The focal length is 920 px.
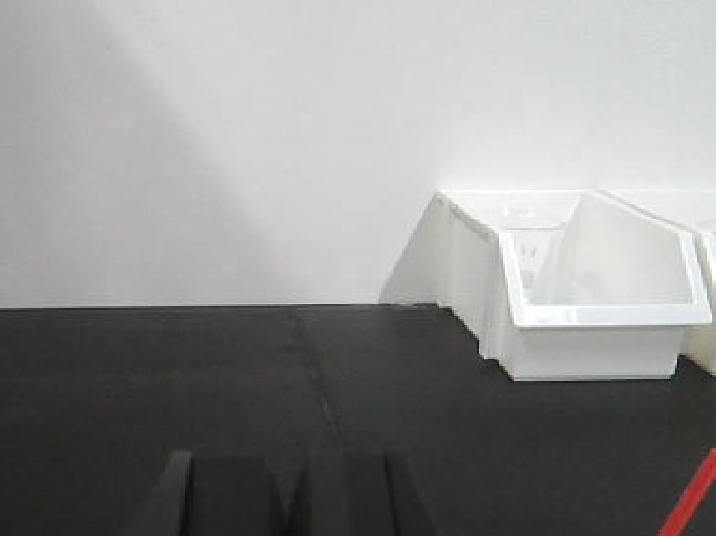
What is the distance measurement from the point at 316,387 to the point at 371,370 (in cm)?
5.7

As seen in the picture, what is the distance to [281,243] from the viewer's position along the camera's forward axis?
34.29 inches

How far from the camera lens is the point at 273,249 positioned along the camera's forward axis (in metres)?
0.87

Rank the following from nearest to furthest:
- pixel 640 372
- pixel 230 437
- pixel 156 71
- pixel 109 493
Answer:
pixel 109 493
pixel 230 437
pixel 640 372
pixel 156 71

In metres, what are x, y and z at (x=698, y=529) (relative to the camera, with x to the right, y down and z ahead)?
(0.187, 0.145, 0.525)

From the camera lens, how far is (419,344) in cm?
79.0

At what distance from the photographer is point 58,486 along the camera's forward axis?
1.729ft

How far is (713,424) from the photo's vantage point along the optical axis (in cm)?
66.3

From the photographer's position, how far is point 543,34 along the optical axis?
2.843 ft

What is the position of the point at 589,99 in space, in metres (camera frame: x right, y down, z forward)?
(0.217, -0.158, 0.891)

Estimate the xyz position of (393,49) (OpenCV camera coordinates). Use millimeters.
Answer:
(32, -198, 843)

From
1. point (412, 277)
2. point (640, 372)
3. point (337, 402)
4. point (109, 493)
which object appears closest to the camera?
point (109, 493)

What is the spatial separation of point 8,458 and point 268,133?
39.6 centimetres

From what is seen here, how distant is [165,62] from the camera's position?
2.651ft

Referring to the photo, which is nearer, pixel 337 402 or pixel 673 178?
pixel 337 402

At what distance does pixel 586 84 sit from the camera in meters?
0.89

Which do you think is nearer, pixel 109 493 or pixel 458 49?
pixel 109 493

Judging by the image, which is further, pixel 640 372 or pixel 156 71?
pixel 156 71

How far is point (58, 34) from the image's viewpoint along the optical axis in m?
0.79

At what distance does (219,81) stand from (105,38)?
0.10 metres

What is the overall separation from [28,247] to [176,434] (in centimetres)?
31.6

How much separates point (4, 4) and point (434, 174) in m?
0.41

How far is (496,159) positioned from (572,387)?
0.26 m
